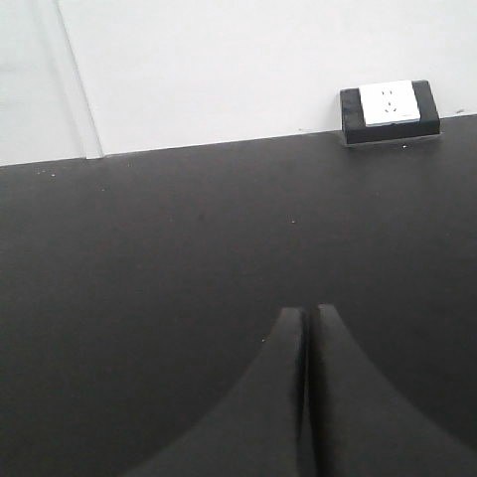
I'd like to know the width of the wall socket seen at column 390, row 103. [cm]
Roughly 9 cm
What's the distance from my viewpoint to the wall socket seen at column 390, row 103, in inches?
Roughly 31 in
